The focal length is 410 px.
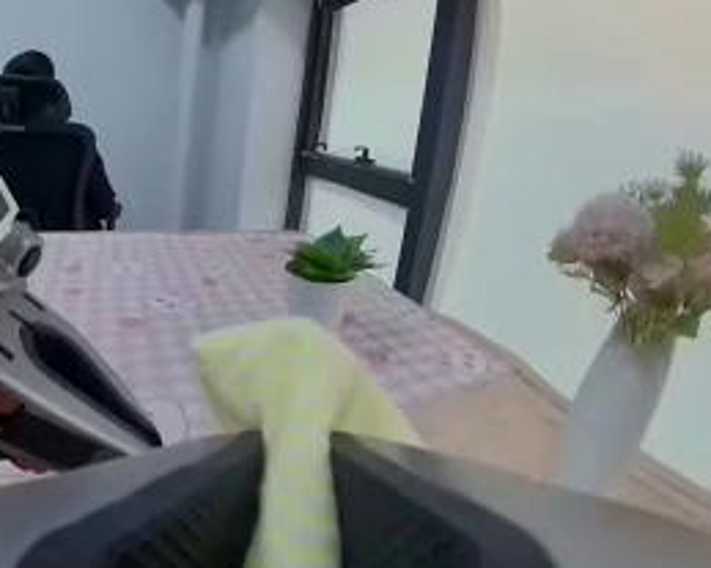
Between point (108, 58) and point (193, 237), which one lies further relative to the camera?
point (108, 58)

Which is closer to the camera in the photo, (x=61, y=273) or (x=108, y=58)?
(x=61, y=273)

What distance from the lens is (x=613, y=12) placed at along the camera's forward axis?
77.4 cm

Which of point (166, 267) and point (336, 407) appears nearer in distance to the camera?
point (336, 407)

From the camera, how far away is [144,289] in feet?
2.170

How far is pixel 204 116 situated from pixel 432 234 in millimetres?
1743

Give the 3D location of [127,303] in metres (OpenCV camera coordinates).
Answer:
(-0.361, 0.038, 0.601)

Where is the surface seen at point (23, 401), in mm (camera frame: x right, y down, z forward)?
(-126, 50, 130)

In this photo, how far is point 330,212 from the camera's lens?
6.047 ft

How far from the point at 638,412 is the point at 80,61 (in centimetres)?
285.2

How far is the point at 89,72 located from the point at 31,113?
1.314m

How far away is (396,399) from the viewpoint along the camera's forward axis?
1.686 feet

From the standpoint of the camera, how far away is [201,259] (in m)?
0.849

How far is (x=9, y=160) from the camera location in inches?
40.82

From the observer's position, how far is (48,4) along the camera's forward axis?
1689 mm

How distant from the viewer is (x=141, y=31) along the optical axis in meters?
2.049

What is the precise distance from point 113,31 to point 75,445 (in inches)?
108.78

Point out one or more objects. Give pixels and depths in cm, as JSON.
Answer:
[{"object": "cloth", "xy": [289, 437], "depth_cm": 10.6}]
